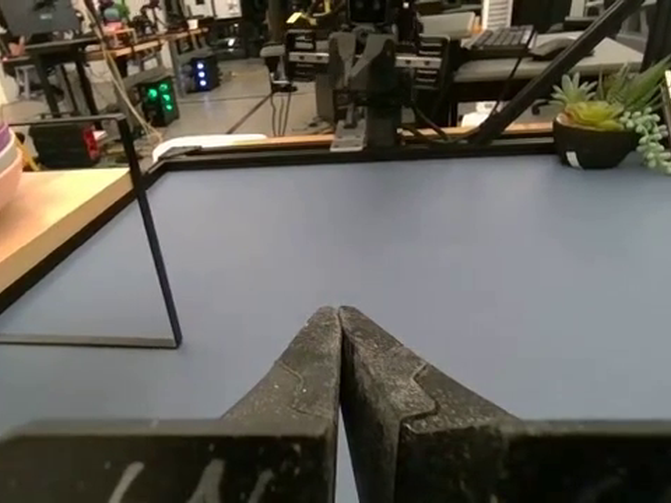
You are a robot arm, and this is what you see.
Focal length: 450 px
The range from the camera to the spot at (434, 127) is 28.3 inches.
The distance from the camera to the spot at (84, 102) is 180.8 inches.
In the comparison between the spot at (126, 34) and the spot at (364, 327), the closer to the camera is the spot at (364, 327).
In this image, the depth of the spot at (548, 178) is roughly 24.0 inches.
The range offset of the spot at (120, 102) beyond the spot at (548, 400) is 168.6 inches.
The real-world distance between the spot at (84, 102) and the spot at (548, 400) is approximately 212.6 inches.
